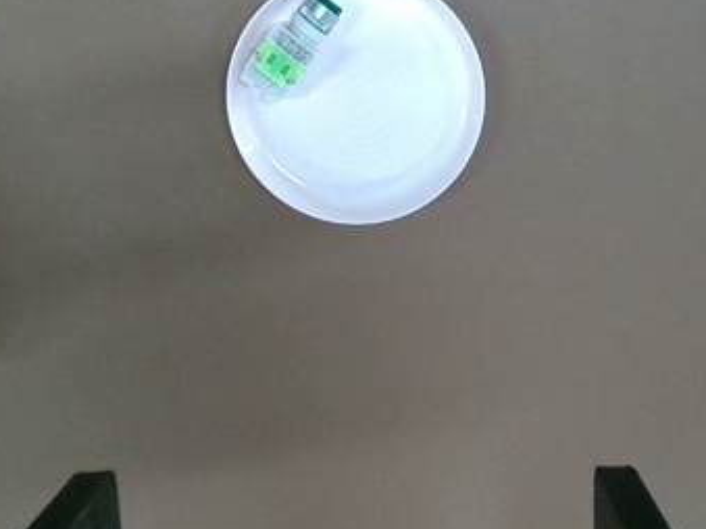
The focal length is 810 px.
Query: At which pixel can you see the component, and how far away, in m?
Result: (292,44), 0.546 m
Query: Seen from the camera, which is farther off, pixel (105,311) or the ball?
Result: I can't see the ball here.
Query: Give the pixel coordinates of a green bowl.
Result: I'd need a view that shows the green bowl, and this one doesn't.
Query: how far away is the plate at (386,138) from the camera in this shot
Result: I'd say 0.594 m.
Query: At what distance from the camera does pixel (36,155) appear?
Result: 0.610 m from the camera.
